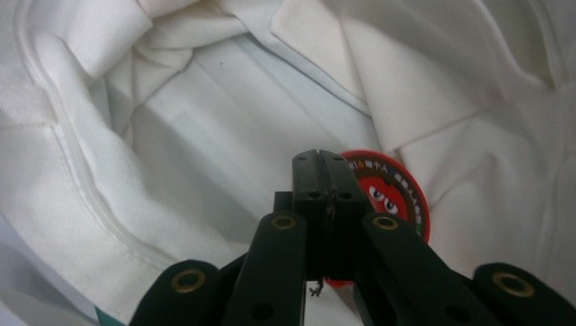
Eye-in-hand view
Between point <461, 88> and point <52, 112>, the lens is nearest to point <52, 112>.
The photo places point <366, 292> at a depth of 7.1 cm.
Seen from the camera, the red round tin at <396, 194> lies at a depth of 14.1 cm.
Ranking point <398, 186> and point <355, 29> by depth, the farther comes out as point <355, 29>.
A string stretched from the red round tin at <396, 194> to point <461, 88> would measure 8.2 cm.
distance from point <356, 246> to point <398, 186> is roughly 7.6 cm
The camera sees point <378, 131> at a depth of 20.2 cm.
Point <356, 246> is at a depth of 7.7 cm.
